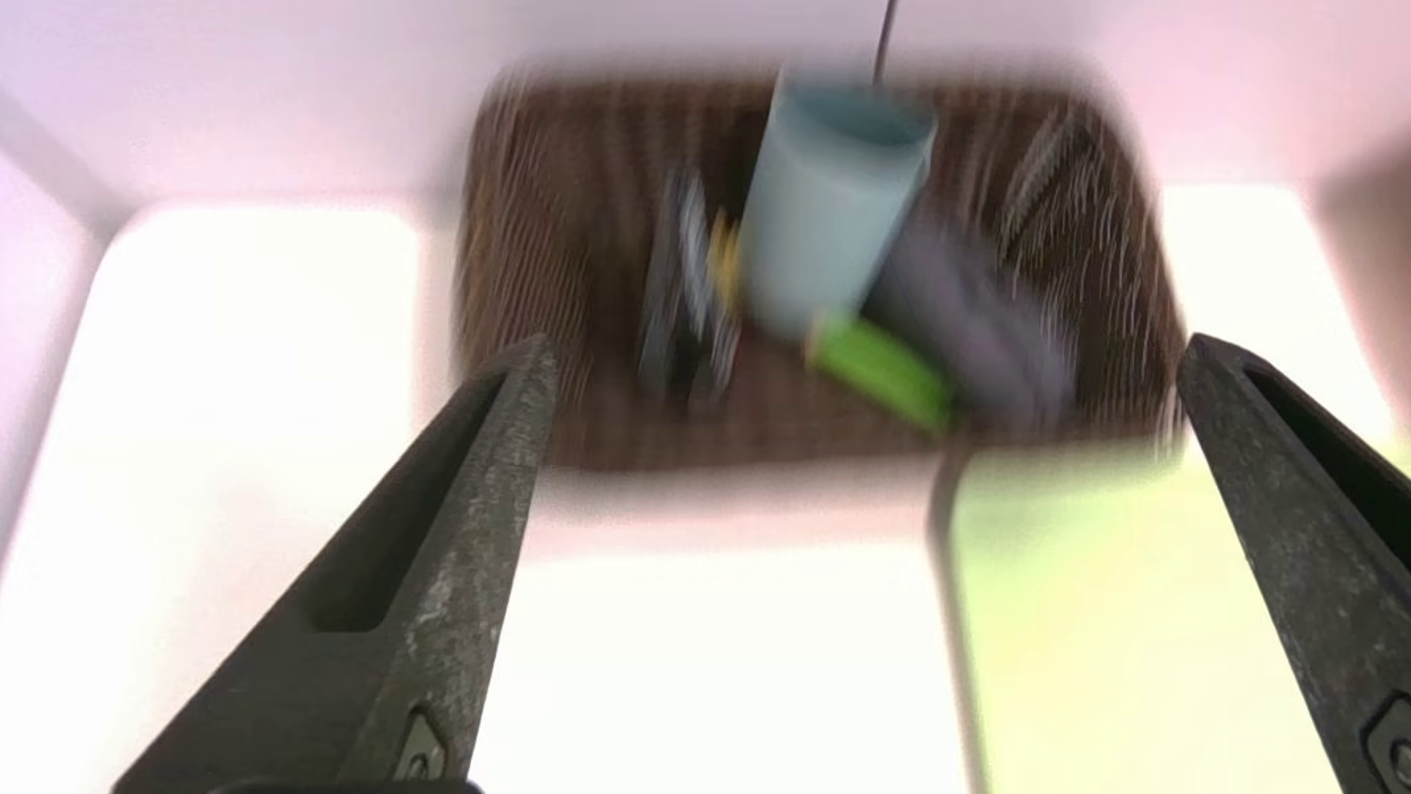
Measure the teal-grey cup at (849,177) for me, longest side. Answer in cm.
At full length, the teal-grey cup at (849,177) measures close to 12.8 cm.
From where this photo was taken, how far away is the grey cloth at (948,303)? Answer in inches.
The camera is separated from the grey cloth at (948,303) by 16.7 in.
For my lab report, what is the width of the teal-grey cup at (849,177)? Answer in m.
The breadth of the teal-grey cup at (849,177) is about 0.071 m.
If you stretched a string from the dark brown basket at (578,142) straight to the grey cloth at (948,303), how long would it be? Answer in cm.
The vector from the dark brown basket at (578,142) to the grey cloth at (948,303) has a length of 19.5 cm.
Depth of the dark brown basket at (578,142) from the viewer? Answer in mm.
The z-distance from the camera to the dark brown basket at (578,142) is 404 mm.
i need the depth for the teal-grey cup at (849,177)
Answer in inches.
The teal-grey cup at (849,177) sits 14.4 in from the camera.
